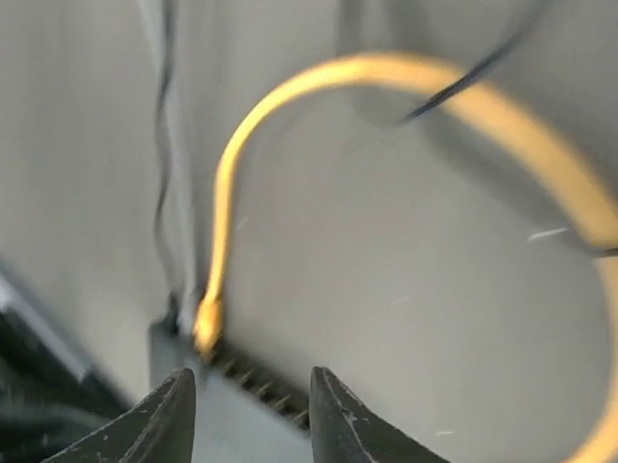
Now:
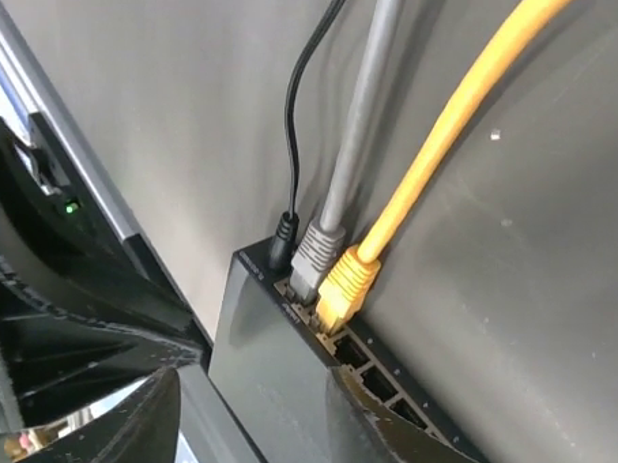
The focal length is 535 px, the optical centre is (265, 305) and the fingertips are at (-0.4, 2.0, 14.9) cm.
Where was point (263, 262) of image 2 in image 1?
[165, 329]
